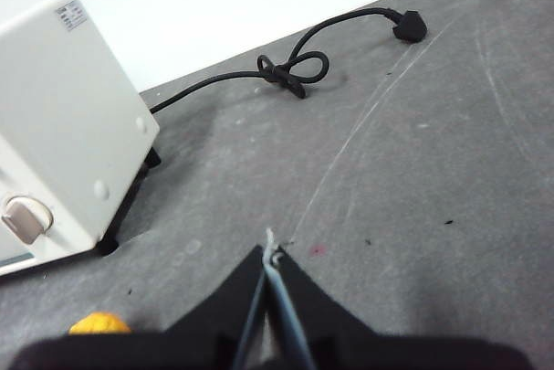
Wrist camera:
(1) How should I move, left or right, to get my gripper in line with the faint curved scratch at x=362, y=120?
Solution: Right, no doubt.
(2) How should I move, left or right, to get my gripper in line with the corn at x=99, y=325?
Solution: Left, no doubt.
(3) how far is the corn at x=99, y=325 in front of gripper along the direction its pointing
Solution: 4 inches.
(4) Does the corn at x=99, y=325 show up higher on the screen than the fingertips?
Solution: No.
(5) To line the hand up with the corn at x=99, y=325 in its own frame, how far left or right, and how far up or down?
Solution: It's 4 inches to the left and 4 inches down in the gripper's frame.
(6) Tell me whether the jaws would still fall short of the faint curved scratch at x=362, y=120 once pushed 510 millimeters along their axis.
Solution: No
